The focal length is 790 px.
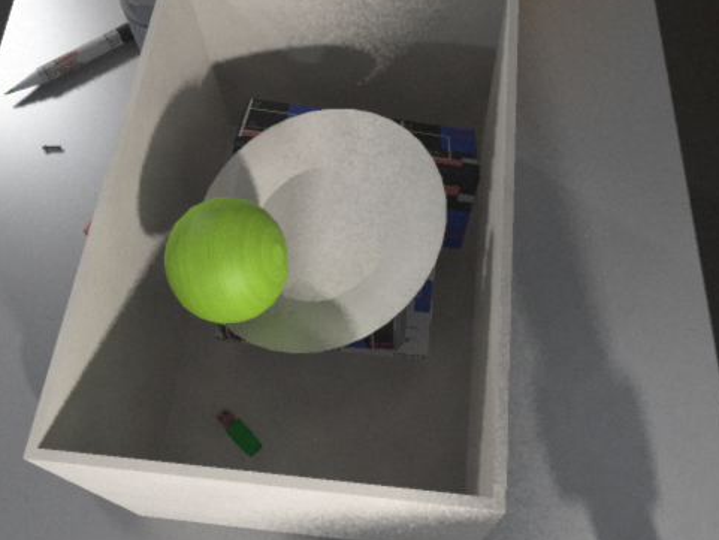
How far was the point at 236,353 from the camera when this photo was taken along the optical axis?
679 millimetres

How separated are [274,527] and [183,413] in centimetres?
12.8

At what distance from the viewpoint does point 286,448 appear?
25.34 inches

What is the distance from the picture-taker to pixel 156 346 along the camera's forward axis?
613 millimetres

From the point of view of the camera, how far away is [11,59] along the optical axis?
833 mm

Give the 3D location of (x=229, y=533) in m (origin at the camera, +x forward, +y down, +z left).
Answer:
(0.621, 0.206, 0.102)

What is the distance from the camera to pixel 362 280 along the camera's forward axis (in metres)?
0.537

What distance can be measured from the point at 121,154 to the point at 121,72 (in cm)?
34.6

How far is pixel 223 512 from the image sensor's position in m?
0.547

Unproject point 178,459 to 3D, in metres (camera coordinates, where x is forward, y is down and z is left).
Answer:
(0.643, 0.154, 0.147)

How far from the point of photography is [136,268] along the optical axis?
55.7 cm

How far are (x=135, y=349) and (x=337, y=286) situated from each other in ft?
0.512

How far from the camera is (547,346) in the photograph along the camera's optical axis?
2.209 feet

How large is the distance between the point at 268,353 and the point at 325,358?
0.049 metres

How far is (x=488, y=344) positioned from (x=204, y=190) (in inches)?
12.47

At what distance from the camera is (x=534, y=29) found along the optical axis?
32.21 inches

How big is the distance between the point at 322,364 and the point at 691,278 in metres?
0.330

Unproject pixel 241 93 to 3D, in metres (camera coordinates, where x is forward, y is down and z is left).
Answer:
(0.730, -0.165, 0.110)
